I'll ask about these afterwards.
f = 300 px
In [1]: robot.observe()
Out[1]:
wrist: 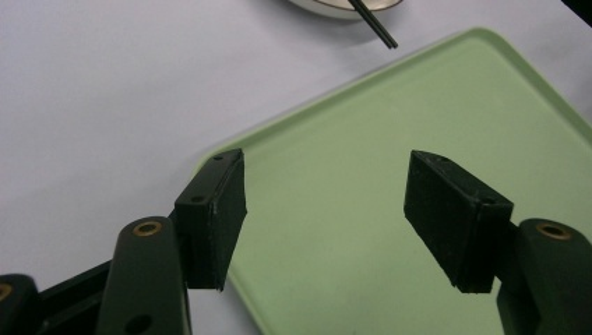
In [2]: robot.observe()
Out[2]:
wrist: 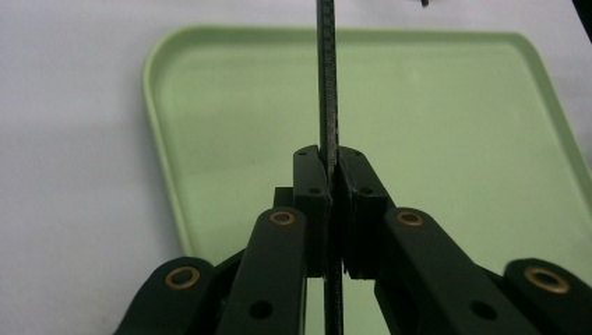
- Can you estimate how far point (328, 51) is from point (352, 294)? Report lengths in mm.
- 120 mm.
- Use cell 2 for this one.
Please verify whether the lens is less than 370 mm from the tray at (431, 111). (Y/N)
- Y.
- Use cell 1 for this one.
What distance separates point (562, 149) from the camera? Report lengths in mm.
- 300 mm.
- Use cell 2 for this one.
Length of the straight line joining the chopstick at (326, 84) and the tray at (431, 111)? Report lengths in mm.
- 161 mm.
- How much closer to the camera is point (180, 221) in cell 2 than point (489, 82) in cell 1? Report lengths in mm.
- 192 mm.
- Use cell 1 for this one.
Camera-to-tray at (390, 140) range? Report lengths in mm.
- 246 mm.
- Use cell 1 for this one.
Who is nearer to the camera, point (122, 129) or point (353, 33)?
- Point (122, 129).
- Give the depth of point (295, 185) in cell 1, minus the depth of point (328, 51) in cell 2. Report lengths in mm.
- 111 mm.
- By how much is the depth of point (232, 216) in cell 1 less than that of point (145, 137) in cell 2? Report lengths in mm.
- 48 mm.
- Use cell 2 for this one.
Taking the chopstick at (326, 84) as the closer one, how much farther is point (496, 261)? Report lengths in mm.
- 120 mm.
